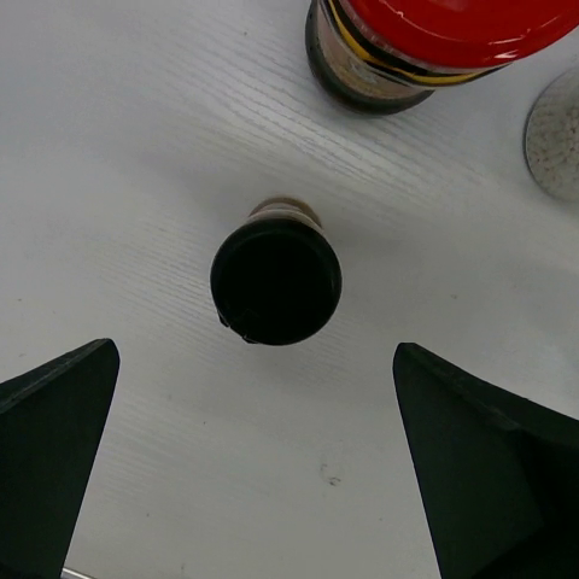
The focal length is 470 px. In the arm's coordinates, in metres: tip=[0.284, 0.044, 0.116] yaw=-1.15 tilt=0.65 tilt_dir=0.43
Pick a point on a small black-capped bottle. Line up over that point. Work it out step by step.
Small black-capped bottle: at (278, 287)
Spot straight below the gripper: (254, 350)
Error right in the picture ≈ 0.007 m
Error up in the picture ≈ 0.021 m
Picture right, in the arm's axes = (cos(yaw), sin(yaw)) = (cos(-1.15), sin(-1.15)) = (0.408, -0.913)
Picture up, in the arm's axes = (-sin(yaw), cos(yaw)) = (0.913, 0.408)
Move = error right × picture right + error up × picture up = 0.007 × (0.408, -0.913) + 0.021 × (0.913, 0.408) = (0.022, 0.002) m
Goal = tip + move = (0.284, 0.044) + (0.022, 0.002) = (0.306, 0.046) m
Distance to move = √(0.022² + 0.002²) = 0.022 m
Lined up before the move (within 0.02 m)? 0.022 ≥ 0.02, so no
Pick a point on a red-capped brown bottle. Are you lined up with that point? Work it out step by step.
Red-capped brown bottle: at (421, 53)
Spot straight below the gripper: (254, 350)
Error right in the picture ≈ 0.037 m
Error up in the picture ≈ 0.079 m
Picture right, in the arm's axes = (cos(yaw), sin(yaw)) = (cos(-1.15), sin(-1.15)) = (0.408, -0.913)
Picture up, in the arm's axes = (-sin(yaw), cos(yaw)) = (0.913, 0.408)
Move = error right × picture right + error up × picture up = 0.037 × (0.408, -0.913) + 0.079 × (0.913, 0.408) = (0.087, -0.002) m
Goal = tip + move = (0.284, 0.044) + (0.087, -0.002) = (0.371, 0.042) m
Distance to move = √(0.087² + (-0.002)²) = 0.087 m
Lined up (within 0.02 m)? 0.087 ≥ 0.02, so no
